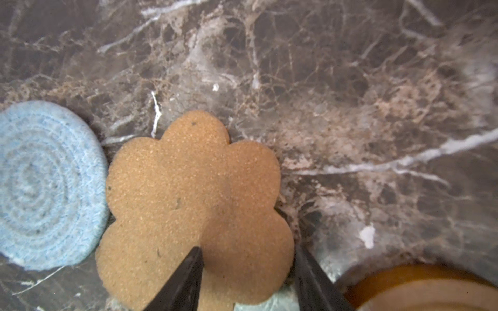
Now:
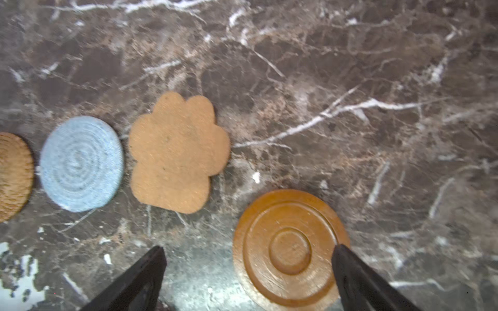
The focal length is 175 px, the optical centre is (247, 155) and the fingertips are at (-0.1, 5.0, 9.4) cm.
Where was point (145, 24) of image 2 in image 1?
out of view
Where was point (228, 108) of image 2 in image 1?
[311, 93]
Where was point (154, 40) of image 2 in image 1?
out of view
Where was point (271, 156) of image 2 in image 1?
[401, 197]
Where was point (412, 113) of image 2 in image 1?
out of view
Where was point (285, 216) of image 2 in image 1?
out of view
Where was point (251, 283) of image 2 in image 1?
out of view
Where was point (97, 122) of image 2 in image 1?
[60, 115]
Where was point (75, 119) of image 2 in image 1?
[21, 107]
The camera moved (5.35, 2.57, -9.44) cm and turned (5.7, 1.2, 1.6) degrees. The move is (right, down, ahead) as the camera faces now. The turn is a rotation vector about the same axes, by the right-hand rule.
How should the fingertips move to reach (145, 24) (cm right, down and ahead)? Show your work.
Same point in image 1: out of view, so can't triangulate
Estimated depth ≈ 21.7 cm
Right of the camera ≈ -12.6 cm
Down from the camera ≈ -15.2 cm
From the fingertips = (right, down, depth) - fingertips = (-12.6, -15.2, 21.7) - (-0.1, 5.0, 9.4) = (-12.5, -20.2, 12.3) cm
Between the fingers? no
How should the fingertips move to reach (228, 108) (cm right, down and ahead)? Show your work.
Same point in image 1: (311, 93)
Lens distortion: small
Corrected for the turn = (311, 93) rotated by (-5.7, -1.2, -1.6) degrees = (304, 111)
Shift in x = 304 - 228 = 76 px
Pixels from centre = 304 - 247 = 57 px
Depth = (focal length * move right - pixels from centre * move ahead) / shift = (175 * 5.35 - 57 * (-9.44)) / 76 = (936.25 - (-538.08)) / 76 = 1474.33 / 76 = 19.4 cm
Right of the camera ≈ -2.1 cm
Down from the camera ≈ -4.8 cm
From the fingertips = (right, down, depth) - fingertips = (-2.1, -4.8, 19.4) - (-0.1, 5.0, 9.4) = (-2.0, -9.8, 10.0) cm
Between the fingers? no
